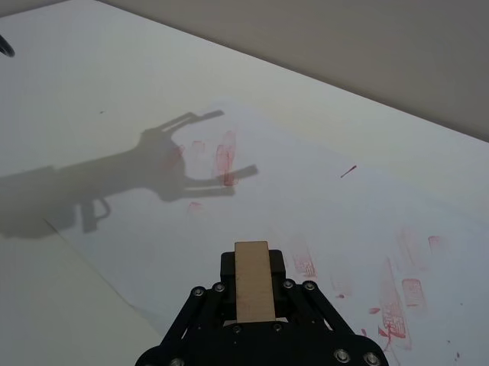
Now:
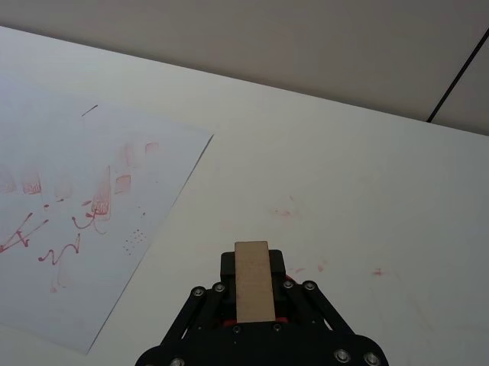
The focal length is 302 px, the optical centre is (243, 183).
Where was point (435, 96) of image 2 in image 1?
out of view
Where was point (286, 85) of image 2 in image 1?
out of view
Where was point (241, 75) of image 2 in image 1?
out of view
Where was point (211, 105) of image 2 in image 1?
out of view
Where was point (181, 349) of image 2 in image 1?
on the gripper
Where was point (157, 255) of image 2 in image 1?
out of view
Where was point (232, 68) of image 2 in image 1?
out of view
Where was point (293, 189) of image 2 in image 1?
out of view
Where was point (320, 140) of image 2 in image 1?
out of view
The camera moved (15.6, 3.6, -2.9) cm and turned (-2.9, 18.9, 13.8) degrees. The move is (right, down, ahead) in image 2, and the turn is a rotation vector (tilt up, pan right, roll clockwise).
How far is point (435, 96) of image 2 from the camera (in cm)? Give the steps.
Same point in image 1: out of view, so can't triangulate
Depth by eye ≈ 32.1 cm
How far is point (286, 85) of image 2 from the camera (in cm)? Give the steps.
Same point in image 1: out of view, so can't triangulate
Depth by eye ≈ 36.2 cm
